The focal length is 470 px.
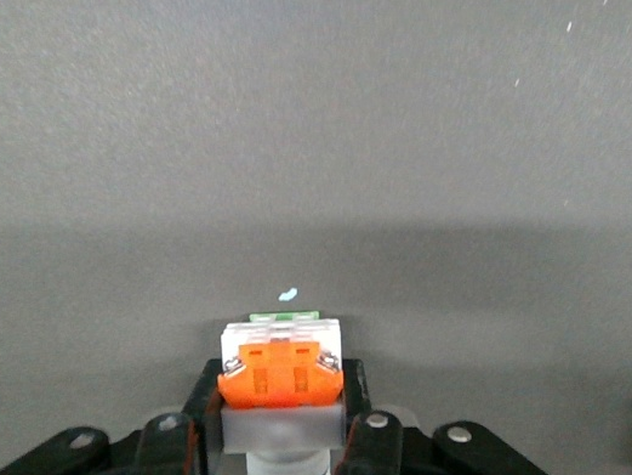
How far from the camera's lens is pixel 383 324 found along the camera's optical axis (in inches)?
6.67

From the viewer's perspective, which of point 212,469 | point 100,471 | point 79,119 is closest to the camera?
point 100,471

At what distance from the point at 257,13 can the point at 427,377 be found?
0.139 m

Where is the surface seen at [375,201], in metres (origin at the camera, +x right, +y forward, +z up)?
(0.020, 0.162, 0.013)

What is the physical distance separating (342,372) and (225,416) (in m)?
0.038

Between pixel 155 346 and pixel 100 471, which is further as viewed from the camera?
pixel 155 346

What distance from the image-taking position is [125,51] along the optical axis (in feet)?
0.498

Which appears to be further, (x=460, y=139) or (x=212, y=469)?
(x=460, y=139)

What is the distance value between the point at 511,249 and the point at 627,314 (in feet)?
0.168

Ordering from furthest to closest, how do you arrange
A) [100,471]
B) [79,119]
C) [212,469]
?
[79,119] → [212,469] → [100,471]

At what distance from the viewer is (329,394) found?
0.465 feet

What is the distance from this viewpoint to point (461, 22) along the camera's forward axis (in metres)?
0.153

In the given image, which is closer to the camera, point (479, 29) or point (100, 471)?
point (100, 471)

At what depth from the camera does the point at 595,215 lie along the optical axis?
6.50 inches

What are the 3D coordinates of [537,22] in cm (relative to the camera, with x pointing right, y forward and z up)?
(7.4, 15.4, 7.1)

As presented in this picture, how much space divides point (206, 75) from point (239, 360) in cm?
9.2

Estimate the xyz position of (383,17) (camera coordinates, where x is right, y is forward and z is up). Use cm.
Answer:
(2.2, 15.2, 7.2)

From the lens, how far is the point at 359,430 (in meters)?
0.114

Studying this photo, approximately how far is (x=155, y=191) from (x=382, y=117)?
0.265 ft

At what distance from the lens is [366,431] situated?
113mm

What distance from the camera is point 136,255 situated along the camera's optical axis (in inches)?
6.42

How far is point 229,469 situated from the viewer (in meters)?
0.177

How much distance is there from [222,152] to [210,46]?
34 mm
